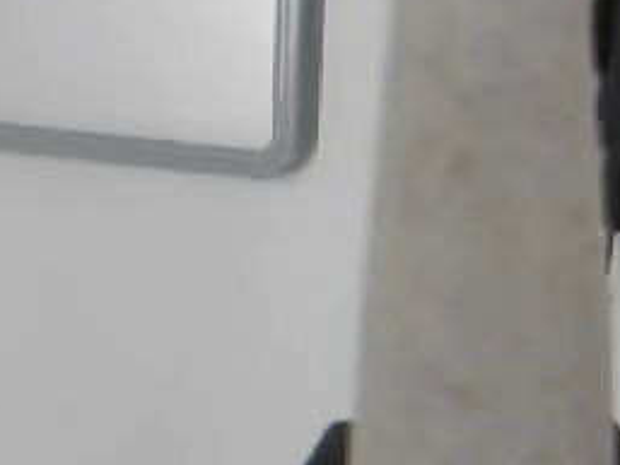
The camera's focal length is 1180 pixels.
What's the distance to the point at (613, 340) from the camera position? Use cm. I'd say 32.1cm.
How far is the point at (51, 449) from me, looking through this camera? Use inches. 14.7in, roughly.
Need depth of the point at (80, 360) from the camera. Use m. Its depth is about 0.364m.
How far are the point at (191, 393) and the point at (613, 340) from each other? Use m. They're about 0.125m apart.
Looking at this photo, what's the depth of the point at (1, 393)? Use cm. 37.3cm, roughly.
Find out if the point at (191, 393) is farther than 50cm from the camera No.
